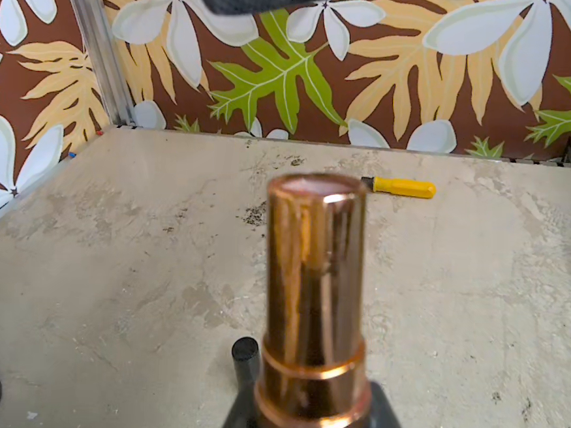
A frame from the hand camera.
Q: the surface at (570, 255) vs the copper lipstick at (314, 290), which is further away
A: The surface at (570, 255).
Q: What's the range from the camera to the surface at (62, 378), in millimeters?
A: About 396 millimeters.
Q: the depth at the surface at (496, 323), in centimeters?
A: About 38.5 centimeters.
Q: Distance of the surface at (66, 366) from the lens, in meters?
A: About 0.405 meters.
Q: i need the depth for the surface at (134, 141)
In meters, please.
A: About 0.700 meters.
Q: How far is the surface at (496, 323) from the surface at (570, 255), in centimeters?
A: About 12.2 centimeters.
